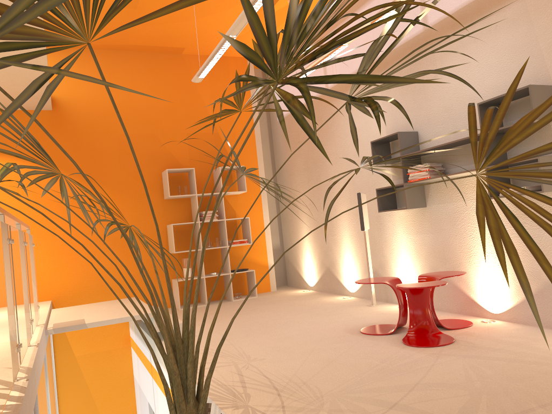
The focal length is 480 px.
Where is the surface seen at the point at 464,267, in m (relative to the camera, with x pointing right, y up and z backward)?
(1.77, -0.57, -4.52)

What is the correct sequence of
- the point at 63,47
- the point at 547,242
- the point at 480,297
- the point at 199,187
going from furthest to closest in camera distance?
1. the point at 199,187
2. the point at 480,297
3. the point at 547,242
4. the point at 63,47

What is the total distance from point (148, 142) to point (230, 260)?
2180mm

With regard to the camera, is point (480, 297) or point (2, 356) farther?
point (480, 297)

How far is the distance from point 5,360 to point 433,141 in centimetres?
408

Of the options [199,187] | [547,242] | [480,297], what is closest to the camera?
[547,242]

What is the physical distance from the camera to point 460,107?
4413 millimetres

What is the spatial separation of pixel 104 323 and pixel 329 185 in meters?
3.48

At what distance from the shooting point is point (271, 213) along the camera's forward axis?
840 cm

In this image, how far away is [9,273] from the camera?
2.35 metres

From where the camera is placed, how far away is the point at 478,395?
2.56 m

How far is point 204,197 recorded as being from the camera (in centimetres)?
742

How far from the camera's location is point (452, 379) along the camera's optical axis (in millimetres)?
2858

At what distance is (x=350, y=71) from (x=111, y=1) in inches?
117

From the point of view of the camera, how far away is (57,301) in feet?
21.3

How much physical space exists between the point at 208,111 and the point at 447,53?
4.06 metres

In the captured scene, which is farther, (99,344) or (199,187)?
(199,187)

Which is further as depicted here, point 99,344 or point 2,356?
point 99,344

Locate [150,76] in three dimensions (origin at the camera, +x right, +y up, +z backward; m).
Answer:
(-1.89, 1.97, -7.25)

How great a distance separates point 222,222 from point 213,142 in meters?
1.30

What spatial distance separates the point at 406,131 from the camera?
4899 mm

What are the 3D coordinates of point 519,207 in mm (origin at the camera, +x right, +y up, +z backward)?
(723, -1, -1428)

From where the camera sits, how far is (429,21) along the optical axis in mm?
4692
